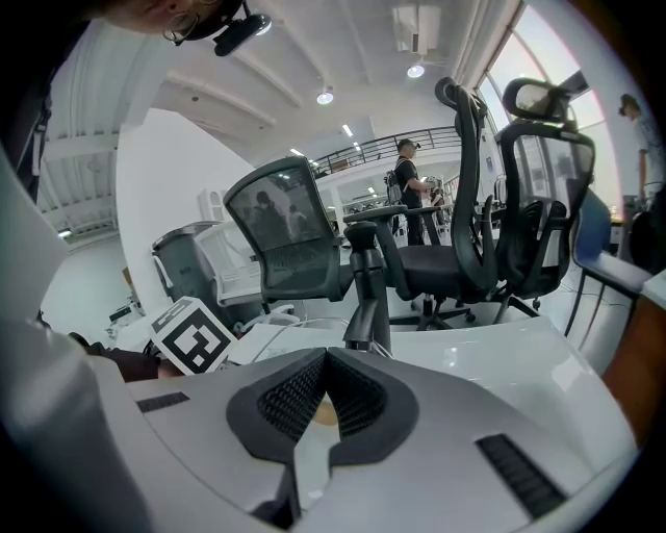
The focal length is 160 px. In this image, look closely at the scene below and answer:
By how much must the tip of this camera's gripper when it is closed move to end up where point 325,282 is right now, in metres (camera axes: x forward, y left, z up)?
(0.576, 0.009, -0.003)

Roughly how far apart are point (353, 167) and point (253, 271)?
19.332 ft

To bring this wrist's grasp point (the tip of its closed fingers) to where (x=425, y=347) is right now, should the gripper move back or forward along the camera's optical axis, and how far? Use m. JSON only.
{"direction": "forward", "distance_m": 0.118}

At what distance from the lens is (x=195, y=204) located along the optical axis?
194.2 cm

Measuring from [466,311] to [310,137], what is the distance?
6551 mm

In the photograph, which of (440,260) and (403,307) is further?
(403,307)

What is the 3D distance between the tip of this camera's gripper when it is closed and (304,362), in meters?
0.026

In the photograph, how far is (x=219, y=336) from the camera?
142 millimetres

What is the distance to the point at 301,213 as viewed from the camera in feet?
2.021

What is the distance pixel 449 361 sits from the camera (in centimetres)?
18.2

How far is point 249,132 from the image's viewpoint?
3840 millimetres

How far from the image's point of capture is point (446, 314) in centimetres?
78.2

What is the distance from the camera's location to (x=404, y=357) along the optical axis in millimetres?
222

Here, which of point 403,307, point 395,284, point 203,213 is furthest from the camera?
point 203,213

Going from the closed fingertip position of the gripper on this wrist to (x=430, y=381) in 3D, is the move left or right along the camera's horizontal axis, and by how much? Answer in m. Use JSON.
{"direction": "right", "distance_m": 0.053}

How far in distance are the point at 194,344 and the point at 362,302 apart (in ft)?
0.643

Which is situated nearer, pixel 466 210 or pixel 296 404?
pixel 296 404

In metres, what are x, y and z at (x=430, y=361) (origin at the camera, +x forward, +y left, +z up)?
(0.197, -0.157, -0.142)

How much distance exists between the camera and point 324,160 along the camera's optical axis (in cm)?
540.1

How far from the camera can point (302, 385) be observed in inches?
2.96

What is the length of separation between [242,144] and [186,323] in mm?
6531

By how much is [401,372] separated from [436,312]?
76.8 cm

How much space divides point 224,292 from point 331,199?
5.433 meters

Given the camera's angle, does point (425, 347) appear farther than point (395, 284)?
No

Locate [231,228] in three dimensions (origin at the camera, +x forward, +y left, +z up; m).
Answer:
(0.831, 0.581, 0.248)

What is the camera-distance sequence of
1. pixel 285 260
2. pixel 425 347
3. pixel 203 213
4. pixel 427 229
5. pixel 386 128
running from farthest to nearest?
pixel 386 128 → pixel 203 213 → pixel 427 229 → pixel 285 260 → pixel 425 347

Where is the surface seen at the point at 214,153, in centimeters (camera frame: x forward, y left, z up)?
(222.0, 222.0, 227.1)
